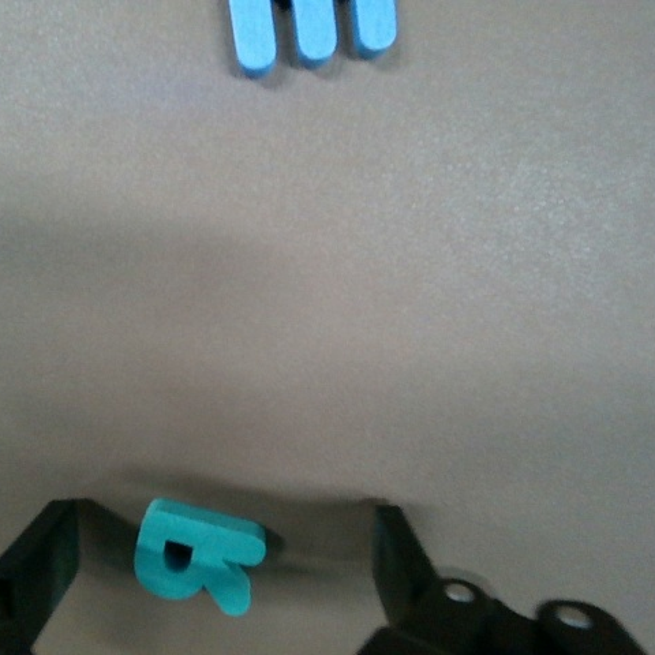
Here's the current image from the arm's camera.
**Question:** Euclidean distance, fingertips → the blue letter at (193, 549)? Spell it out.
**Answer:** three centimetres

